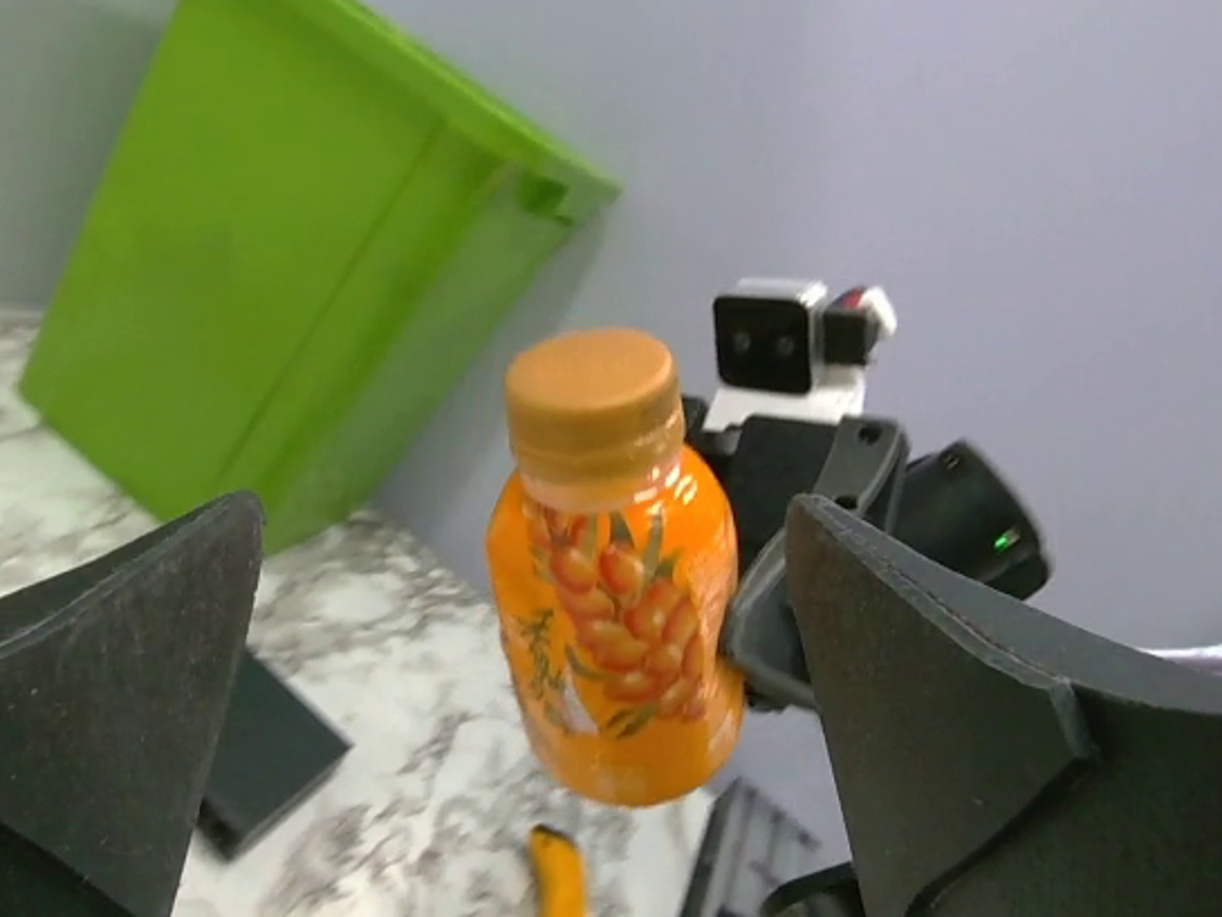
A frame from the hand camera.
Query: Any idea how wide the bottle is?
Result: About 6.0 centimeters.
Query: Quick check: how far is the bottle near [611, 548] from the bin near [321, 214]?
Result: About 42.5 centimeters.
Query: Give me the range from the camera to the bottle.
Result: About 19.4 centimeters.
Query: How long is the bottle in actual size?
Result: About 12.3 centimeters.
